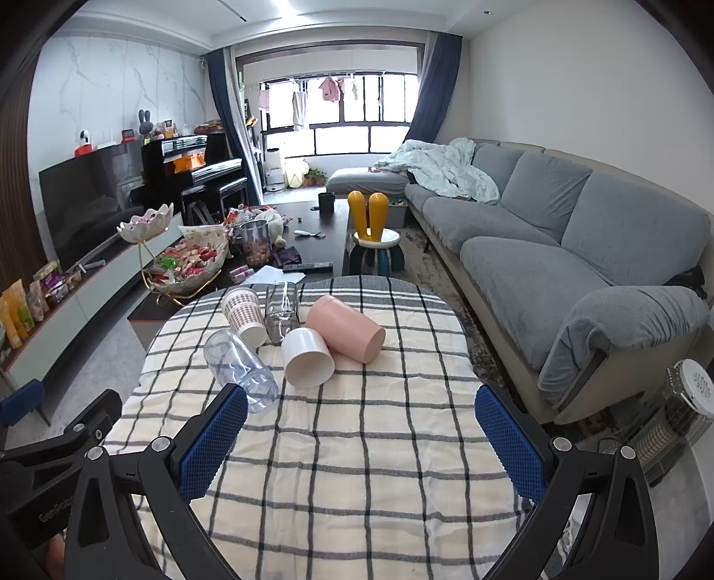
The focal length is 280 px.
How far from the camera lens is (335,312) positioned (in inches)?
15.76

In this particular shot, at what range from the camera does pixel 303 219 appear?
1.31 m

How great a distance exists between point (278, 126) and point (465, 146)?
3144 mm

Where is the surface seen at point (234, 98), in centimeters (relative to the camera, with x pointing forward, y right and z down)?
(238.6, -154.8, -256.6)

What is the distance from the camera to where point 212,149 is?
261.3 centimetres

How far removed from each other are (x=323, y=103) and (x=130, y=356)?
4.43 metres

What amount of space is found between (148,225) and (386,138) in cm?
452.0

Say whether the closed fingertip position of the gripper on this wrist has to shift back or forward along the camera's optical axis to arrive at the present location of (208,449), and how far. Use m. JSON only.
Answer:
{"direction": "back", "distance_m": 0.060}

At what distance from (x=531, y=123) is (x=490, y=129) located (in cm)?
76.1

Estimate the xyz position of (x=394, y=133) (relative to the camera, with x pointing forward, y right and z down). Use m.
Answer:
(3.991, 0.576, -2.963)

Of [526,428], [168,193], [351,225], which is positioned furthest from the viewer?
[168,193]

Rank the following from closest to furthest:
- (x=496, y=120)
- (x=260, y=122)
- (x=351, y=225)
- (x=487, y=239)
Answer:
1. (x=487, y=239)
2. (x=351, y=225)
3. (x=496, y=120)
4. (x=260, y=122)

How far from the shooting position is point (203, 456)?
0.213ft

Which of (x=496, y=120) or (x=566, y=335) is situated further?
(x=496, y=120)

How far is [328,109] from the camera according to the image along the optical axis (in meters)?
3.64

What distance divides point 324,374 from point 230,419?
283 mm

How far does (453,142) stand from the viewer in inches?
94.71

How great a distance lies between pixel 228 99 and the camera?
7.733 ft

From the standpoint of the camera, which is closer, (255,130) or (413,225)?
(413,225)

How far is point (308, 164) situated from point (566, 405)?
15.971ft

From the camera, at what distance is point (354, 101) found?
138.01 inches

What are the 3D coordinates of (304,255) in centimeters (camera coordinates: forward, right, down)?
(92.9, -19.6, -17.7)

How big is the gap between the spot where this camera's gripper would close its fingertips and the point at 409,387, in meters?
0.26

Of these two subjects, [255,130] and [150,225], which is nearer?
[150,225]

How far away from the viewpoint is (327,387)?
367mm

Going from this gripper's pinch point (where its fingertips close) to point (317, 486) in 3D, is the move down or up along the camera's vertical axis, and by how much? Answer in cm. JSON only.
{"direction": "down", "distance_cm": 15.7}

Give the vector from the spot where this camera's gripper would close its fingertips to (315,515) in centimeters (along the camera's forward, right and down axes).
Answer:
(9.0, -4.8, 17.7)
